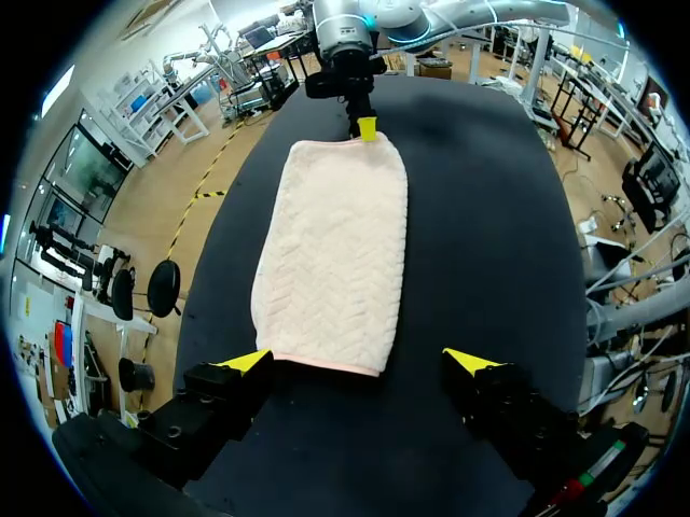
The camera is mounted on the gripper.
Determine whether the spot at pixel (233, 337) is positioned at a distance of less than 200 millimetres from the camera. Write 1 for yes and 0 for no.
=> 0
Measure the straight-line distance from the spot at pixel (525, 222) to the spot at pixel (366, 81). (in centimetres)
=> 33.8 centimetres
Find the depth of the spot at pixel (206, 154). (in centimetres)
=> 174.5 centimetres
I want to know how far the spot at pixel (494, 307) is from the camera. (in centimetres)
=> 24.7 centimetres
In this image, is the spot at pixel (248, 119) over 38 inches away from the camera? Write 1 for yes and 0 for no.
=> 1
